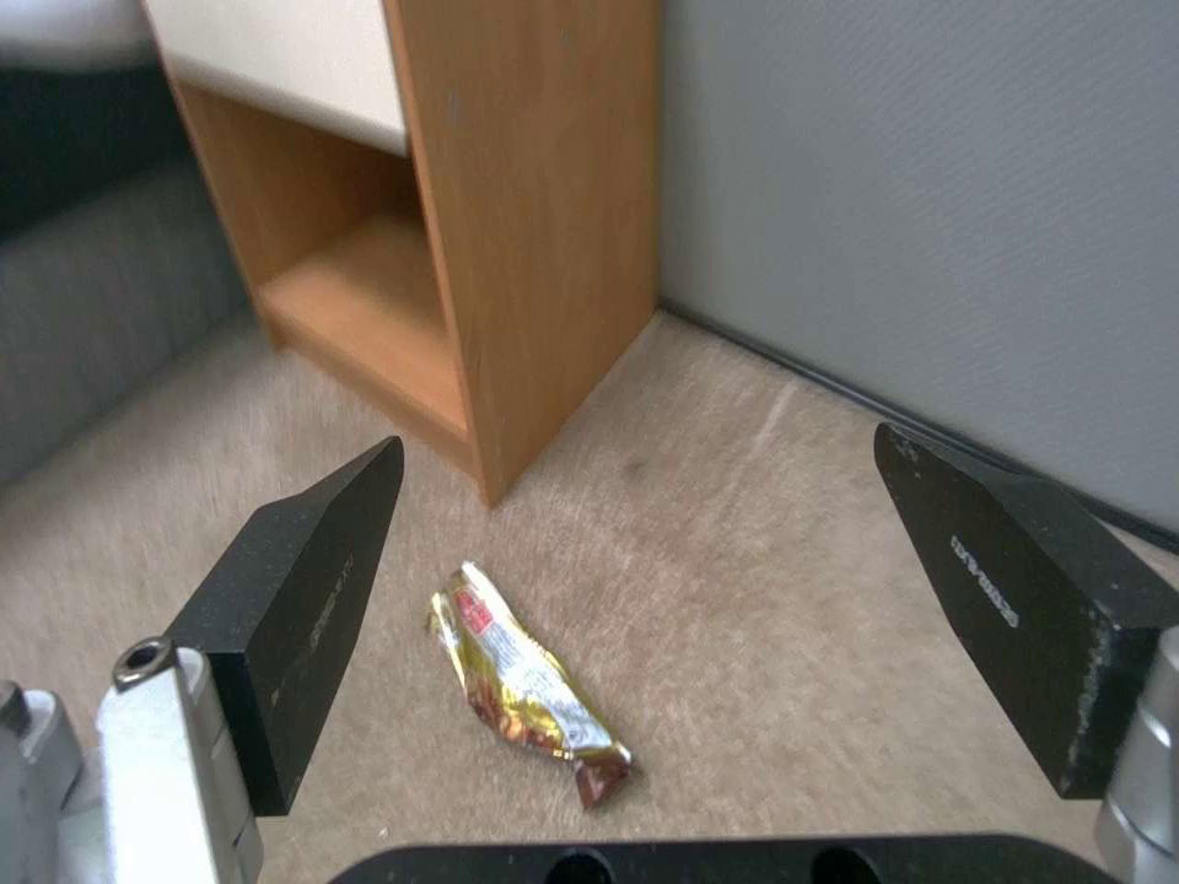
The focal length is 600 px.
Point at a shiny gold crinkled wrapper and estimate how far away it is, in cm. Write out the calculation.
Pixel: (528, 683)
Edge pixels: (437, 593), (610, 795)
Size in pixels = sqrt((610 - 437)^2 + (795 - 593)^2) = 266 px
Actual size: about 21.0 cm
Distance = focal length * actual size / size in pixels = 600 * 21.0 / 266 = 47.4 cm
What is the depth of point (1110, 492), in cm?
54.8
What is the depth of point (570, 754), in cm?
45.3
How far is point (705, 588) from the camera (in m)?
0.552
